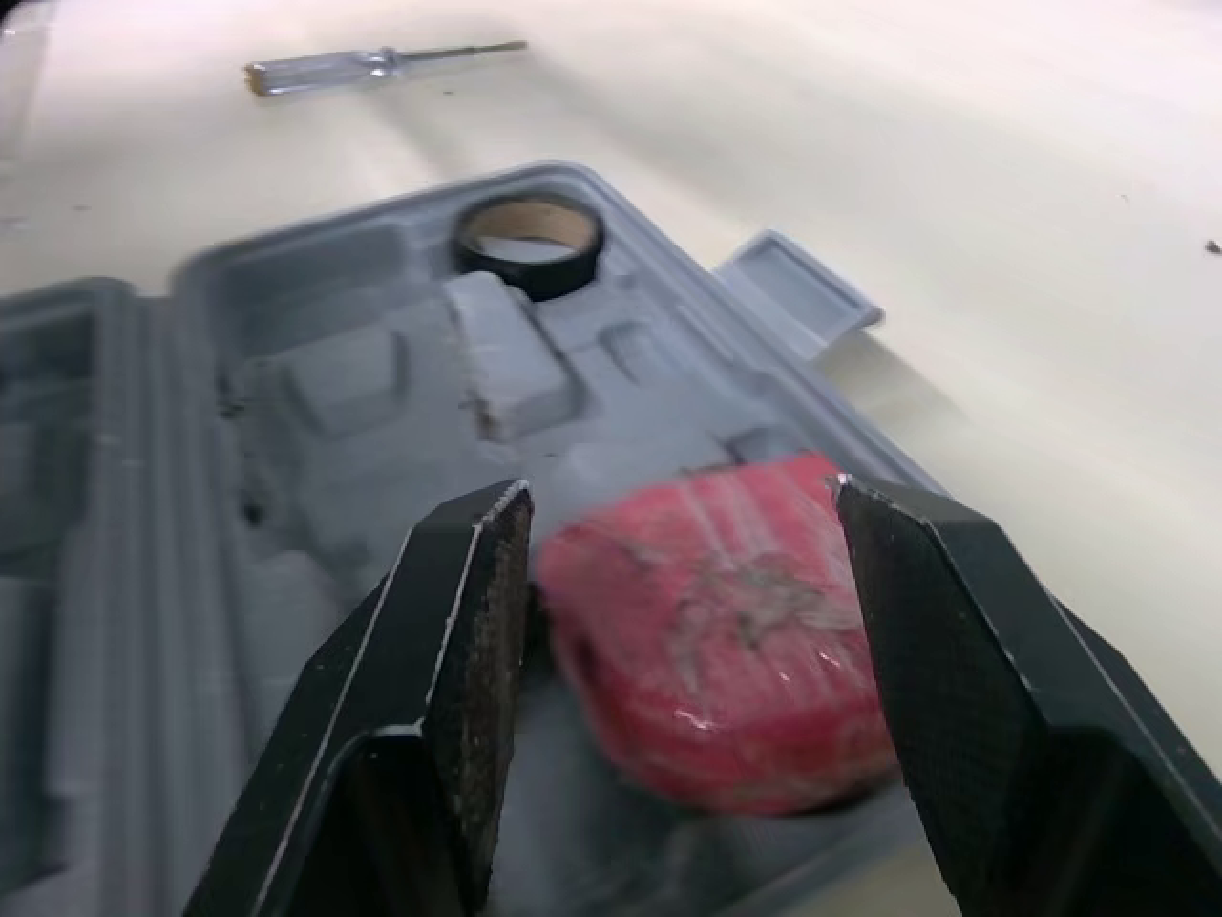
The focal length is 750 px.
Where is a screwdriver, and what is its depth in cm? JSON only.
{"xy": [384, 63], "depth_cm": 34.1}
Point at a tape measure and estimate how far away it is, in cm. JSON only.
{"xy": [716, 633], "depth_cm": 10.7}
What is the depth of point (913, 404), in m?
0.166
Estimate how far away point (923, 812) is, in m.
0.082
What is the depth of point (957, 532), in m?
0.075
